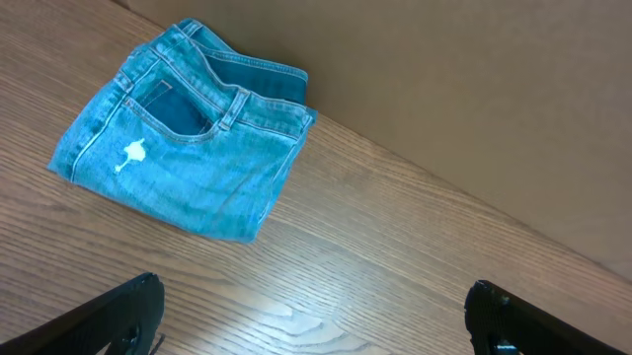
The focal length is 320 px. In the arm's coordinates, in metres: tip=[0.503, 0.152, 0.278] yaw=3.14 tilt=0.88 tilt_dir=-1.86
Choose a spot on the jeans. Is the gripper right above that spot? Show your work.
Jeans: at (183, 141)
Where the gripper would land: (230, 299)
Gap right in the image ≈ -0.069 m
Gap up in the image ≈ 0.158 m
Image right, in the arm's axes = (cos(yaw), sin(yaw)) = (cos(3.14), sin(3.14)) = (-1.000, 0.002)
Image up, in the arm's axes = (-sin(yaw), cos(yaw)) = (-0.002, -1.000)
Move = gap right × image right + gap up × image up = -0.069 × (-1.000, 0.002) + 0.158 × (-0.002, -1.000) = (0.069, -0.158) m
New position = tip + move = (0.503, 0.152) + (0.069, -0.158) = (0.572, -0.006) m
Distance to move = √(0.069² + (-0.158)²) = 0.172 m
Lined up (within 0.02 m)? 0.172 ≥ 0.02, so no
